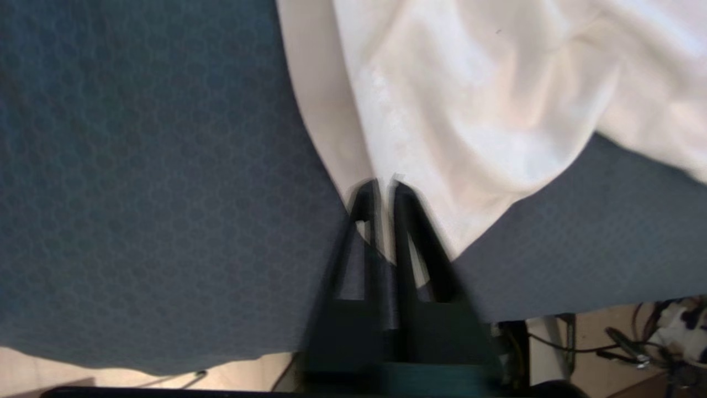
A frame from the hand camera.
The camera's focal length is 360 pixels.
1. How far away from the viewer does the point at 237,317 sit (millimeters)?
185 millimeters from the camera.
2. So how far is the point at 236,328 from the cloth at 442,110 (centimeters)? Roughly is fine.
Approximately 15 centimeters.
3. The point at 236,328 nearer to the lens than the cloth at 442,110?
no
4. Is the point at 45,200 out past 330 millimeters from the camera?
no
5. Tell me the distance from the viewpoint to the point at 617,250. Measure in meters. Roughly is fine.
0.23 meters, roughly.
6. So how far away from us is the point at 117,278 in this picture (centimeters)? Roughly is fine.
Roughly 17 centimeters from the viewpoint.
